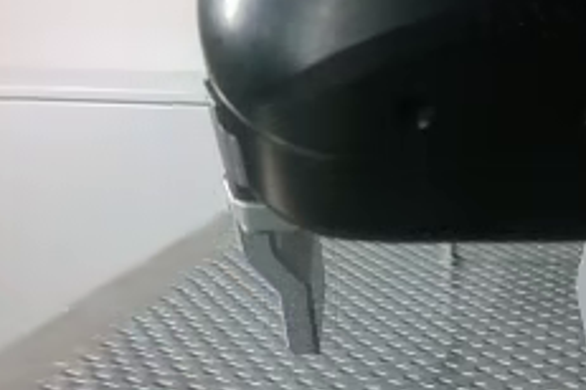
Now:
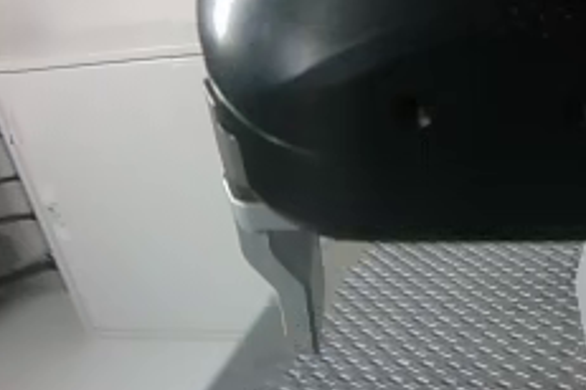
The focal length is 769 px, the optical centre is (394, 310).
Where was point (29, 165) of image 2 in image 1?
out of view
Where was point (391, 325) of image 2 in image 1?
[153, 388]
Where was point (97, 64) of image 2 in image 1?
out of view
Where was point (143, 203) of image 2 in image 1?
[14, 260]
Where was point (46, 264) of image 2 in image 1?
out of view
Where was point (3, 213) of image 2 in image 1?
out of view
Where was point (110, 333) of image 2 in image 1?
out of view
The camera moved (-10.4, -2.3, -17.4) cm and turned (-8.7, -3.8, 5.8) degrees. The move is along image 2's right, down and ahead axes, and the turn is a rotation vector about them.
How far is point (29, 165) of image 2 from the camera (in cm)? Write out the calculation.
Match in image 1: out of view, so can't triangulate
Depth ≈ 173.7 cm
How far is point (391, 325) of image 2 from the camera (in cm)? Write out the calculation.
Match in image 1: (153, 388)
Lens distortion: small
With the camera's turn undone = (153, 388) rotated by (8.7, 3.8, -5.8) degrees = (212, 292)
Shift in x = 212 - 391 = -179 px
Pixels from centre = 212 - 394 = -182 px
Depth = (focal length × move right - pixels from centre × move ahead) / shift = (769 × (-10.4) - (-182) × (-17.4)) / (-179) = (-7997.6 - 3166.8) / (-179) = -11164.4 / (-179) = 62.4 cm
